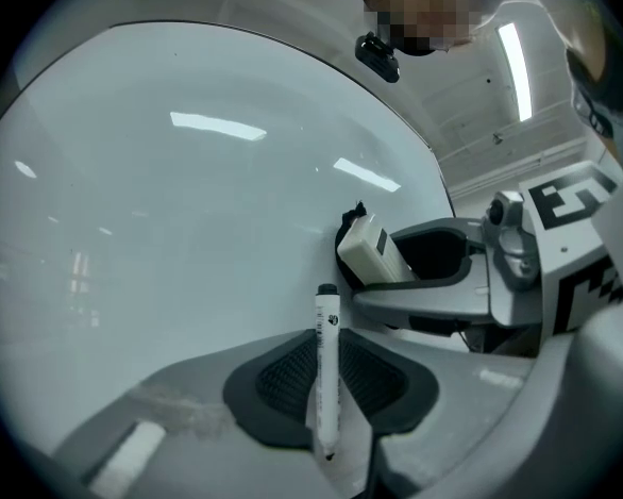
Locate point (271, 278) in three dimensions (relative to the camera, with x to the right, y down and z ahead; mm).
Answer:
(-31, 23, 124)

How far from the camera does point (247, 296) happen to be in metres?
0.111

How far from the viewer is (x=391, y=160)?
0.885ft

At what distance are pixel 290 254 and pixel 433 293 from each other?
10.9 centimetres

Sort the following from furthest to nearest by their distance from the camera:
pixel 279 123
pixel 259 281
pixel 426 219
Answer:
pixel 426 219
pixel 279 123
pixel 259 281

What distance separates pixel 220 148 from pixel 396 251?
0.186 meters

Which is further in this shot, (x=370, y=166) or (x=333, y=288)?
(x=370, y=166)

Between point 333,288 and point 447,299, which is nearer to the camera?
point 447,299

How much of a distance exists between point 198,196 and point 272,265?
81 mm

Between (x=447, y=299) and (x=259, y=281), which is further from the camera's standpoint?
(x=259, y=281)

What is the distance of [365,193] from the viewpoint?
20.1cm

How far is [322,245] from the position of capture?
15.2 centimetres

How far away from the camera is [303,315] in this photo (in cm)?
12.7

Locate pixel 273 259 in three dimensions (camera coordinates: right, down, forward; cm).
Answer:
(-3.0, 0.8, 12.8)

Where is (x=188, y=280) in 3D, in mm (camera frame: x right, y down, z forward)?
(-84, 21, 95)

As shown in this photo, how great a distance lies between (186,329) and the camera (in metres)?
0.085

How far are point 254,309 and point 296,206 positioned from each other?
0.311ft

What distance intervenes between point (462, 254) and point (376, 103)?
19.11 inches

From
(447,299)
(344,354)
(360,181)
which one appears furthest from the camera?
(360,181)

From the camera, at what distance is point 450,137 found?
1.787m

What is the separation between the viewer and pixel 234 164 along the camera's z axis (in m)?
0.126

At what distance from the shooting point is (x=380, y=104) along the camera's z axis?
352mm
